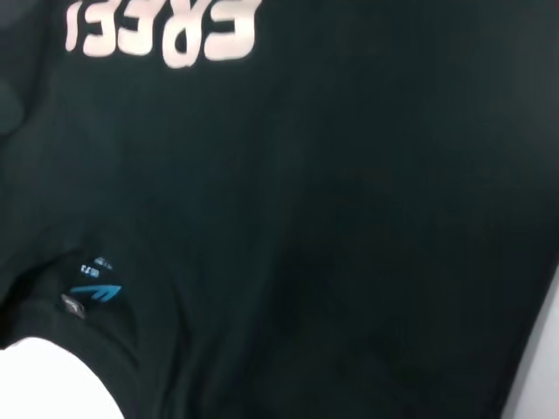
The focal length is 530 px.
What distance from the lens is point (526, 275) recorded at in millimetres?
184

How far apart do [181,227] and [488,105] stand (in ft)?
0.530

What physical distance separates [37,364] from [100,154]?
14.2cm

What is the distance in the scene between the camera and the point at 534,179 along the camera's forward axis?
186 mm

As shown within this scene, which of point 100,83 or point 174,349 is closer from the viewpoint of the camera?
point 174,349

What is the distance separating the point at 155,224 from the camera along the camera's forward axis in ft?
0.959

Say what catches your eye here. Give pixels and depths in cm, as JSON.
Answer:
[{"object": "label", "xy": [96, 292], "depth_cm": 30.9}, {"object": "shirt", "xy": [349, 218], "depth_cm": 22.5}]

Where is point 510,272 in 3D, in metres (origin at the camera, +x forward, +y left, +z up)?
(0.187, -0.079, -0.022)

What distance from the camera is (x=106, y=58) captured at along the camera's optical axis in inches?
13.50

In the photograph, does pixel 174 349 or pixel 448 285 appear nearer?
pixel 448 285

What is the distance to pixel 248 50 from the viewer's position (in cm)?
27.2

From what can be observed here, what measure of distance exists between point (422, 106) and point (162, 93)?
0.158 m

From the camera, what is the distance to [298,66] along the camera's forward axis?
0.253 metres

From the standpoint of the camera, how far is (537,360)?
18.0cm

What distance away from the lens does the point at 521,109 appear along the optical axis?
19.2 cm

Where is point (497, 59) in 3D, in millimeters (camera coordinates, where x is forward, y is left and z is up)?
(200, -79, 57)

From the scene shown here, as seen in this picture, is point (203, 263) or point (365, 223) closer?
point (365, 223)

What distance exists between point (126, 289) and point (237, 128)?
110 millimetres
